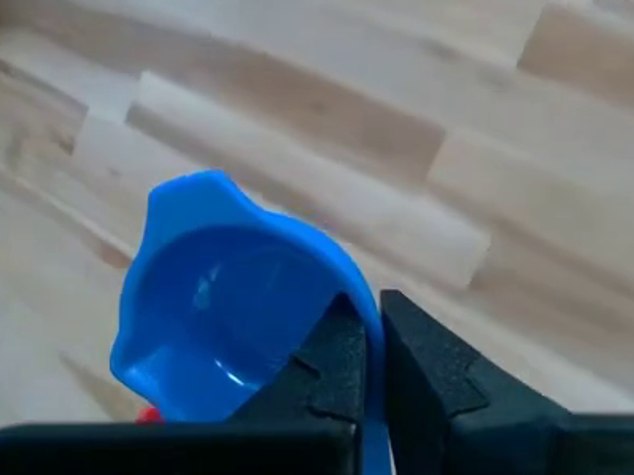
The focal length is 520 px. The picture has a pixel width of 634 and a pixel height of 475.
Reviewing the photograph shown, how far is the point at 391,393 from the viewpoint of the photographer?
0.279 feet

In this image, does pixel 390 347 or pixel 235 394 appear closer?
pixel 390 347

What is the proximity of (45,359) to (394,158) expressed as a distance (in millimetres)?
333

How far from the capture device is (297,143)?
0.335 m

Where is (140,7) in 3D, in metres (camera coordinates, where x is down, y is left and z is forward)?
(-0.175, 0.134, 0.387)

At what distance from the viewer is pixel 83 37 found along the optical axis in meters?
0.410

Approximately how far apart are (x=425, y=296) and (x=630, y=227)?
11.3 centimetres

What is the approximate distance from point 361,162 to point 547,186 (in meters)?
0.107

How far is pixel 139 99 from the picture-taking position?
0.388m

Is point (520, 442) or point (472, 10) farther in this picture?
point (472, 10)

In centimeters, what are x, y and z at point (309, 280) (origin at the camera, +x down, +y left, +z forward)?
(0.9, 0.2, 11.3)

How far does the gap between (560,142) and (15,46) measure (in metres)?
0.443

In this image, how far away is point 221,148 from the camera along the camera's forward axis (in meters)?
0.358

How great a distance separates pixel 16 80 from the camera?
0.442 meters

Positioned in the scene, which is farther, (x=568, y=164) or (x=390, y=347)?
(x=568, y=164)

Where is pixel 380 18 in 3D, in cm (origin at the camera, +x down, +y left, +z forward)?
(-13.5, -3.9, 31.1)

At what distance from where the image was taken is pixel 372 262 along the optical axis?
12.41 inches

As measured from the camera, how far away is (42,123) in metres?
0.430

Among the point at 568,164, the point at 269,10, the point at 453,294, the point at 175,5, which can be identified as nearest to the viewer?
the point at 568,164

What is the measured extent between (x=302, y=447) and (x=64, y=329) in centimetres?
44.0

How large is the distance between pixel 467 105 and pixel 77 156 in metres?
0.305

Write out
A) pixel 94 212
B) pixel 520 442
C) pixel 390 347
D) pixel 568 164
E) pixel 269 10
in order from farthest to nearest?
pixel 94 212 > pixel 269 10 > pixel 568 164 > pixel 390 347 > pixel 520 442

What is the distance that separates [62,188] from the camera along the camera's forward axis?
1.379 ft
